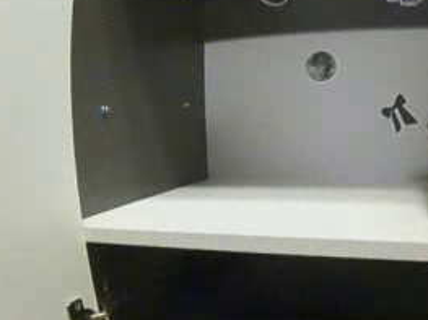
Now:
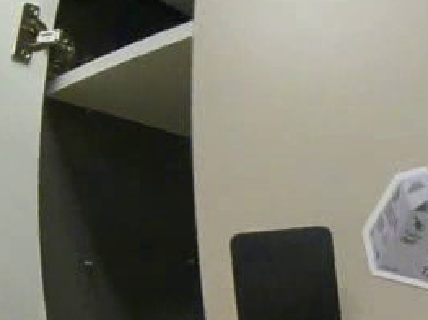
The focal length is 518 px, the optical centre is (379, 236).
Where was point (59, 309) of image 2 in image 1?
[83, 9]
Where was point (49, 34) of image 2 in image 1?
out of view
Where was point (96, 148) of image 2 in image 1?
out of view
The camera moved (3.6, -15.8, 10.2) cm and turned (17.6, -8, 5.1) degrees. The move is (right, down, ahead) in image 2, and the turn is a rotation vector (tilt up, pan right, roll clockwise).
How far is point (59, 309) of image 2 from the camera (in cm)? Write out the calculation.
In image 1: (83, 9)
Lens distortion: too large to triangulate
Depth by eye ≈ 37.6 cm
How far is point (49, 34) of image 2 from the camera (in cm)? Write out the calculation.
In image 1: out of view, so can't triangulate
Depth by eye ≈ 37.1 cm
